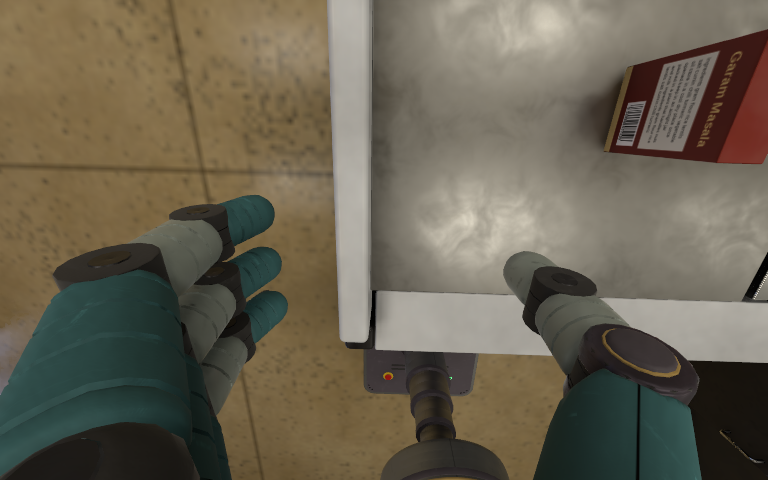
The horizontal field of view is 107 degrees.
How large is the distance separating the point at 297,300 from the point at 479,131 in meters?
1.40

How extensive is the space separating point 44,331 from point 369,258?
40.2 cm

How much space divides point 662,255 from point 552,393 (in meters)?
1.68

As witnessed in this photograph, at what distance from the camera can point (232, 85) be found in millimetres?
1212

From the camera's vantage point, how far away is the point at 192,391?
101 mm

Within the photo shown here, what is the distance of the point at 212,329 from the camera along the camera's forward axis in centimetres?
13.9

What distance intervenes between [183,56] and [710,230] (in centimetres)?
168.9

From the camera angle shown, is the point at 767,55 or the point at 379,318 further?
the point at 379,318

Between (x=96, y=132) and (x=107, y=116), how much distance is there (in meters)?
0.10

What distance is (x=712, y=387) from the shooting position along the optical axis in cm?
120.5

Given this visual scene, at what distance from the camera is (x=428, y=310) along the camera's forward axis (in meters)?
0.53

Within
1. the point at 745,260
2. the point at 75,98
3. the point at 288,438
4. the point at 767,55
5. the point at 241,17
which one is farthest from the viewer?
the point at 288,438

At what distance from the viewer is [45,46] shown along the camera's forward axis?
1175mm

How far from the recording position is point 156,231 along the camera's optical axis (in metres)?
0.12

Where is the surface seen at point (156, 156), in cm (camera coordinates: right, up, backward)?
(-104.0, 38.2, -132.1)

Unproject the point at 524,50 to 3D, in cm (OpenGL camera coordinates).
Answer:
(18.8, 25.3, -38.6)

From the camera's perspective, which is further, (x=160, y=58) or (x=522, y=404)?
(x=522, y=404)

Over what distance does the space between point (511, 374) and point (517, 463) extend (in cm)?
81.6

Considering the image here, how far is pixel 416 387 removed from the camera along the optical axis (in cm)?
103.0

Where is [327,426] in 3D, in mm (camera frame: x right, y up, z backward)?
(-375, -1238, -1918)

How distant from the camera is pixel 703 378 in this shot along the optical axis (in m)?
1.24

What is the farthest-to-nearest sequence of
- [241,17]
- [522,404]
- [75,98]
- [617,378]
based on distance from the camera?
1. [522,404]
2. [75,98]
3. [241,17]
4. [617,378]

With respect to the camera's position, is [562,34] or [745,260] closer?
[562,34]
